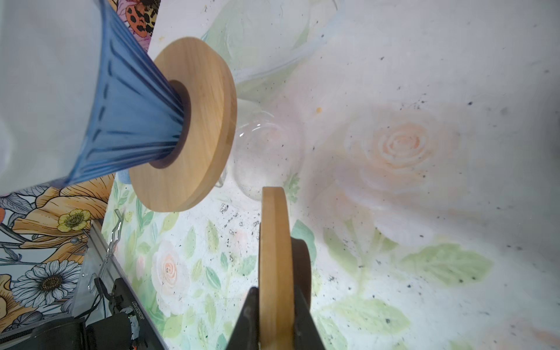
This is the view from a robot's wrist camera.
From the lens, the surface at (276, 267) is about 75 mm away.
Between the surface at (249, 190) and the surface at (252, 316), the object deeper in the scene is the surface at (249, 190).
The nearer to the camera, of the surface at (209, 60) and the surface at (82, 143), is the surface at (82, 143).
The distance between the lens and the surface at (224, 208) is 275 mm.
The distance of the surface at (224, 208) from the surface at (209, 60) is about 186 mm.
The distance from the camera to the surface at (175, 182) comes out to 132 mm.
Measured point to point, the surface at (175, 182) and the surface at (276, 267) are 93 mm apart.
